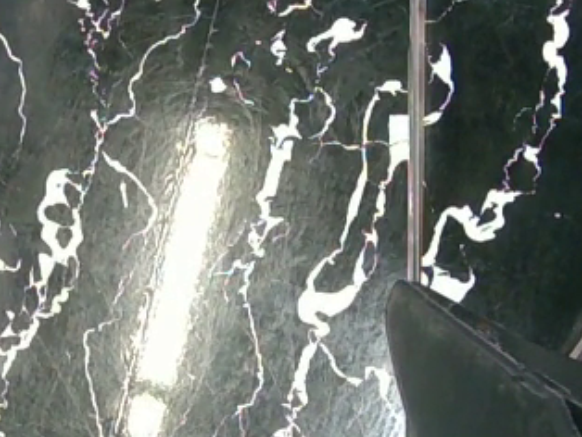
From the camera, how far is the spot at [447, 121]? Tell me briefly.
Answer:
Roughly 0.286 metres from the viewpoint.
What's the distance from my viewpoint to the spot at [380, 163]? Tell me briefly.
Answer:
Around 0.293 metres.
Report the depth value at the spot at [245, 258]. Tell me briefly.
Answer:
0.310 metres.
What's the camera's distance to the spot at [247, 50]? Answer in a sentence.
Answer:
It's 0.303 metres away.
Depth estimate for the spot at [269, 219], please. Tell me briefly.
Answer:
Roughly 0.306 metres.
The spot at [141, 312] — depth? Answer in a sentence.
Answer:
The spot at [141, 312] sits about 0.323 metres away.
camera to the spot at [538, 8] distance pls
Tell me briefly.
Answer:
About 0.275 metres.
